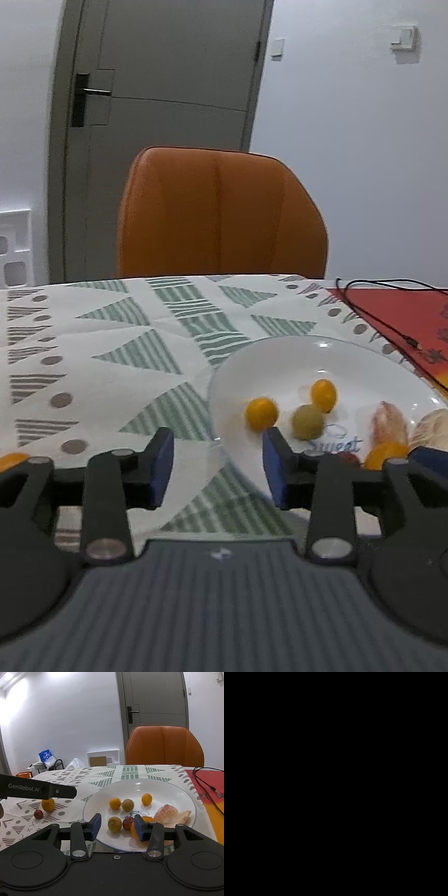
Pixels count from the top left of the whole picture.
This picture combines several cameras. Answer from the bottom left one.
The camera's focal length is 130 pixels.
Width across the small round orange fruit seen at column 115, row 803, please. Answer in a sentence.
To fit around the small round orange fruit seen at column 115, row 803, the fingers should spread 0.9 inches.
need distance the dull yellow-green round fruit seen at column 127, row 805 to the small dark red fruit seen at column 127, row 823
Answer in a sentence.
Measured point to point, the dull yellow-green round fruit seen at column 127, row 805 and the small dark red fruit seen at column 127, row 823 are 2.1 inches apart.
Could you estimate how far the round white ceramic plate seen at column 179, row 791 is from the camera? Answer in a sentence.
Relative to the camera, the round white ceramic plate seen at column 179, row 791 sits at a depth of 10.1 inches.
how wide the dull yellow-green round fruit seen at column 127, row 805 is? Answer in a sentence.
The breadth of the dull yellow-green round fruit seen at column 127, row 805 is about 1.0 inches.
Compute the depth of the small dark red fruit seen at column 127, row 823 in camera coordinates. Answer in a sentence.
The small dark red fruit seen at column 127, row 823 has a depth from the camera of 8.3 inches.
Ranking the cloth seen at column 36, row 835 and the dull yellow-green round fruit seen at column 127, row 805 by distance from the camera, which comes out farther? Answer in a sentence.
When the cloth seen at column 36, row 835 and the dull yellow-green round fruit seen at column 127, row 805 are compared by camera distance, the farther is the dull yellow-green round fruit.
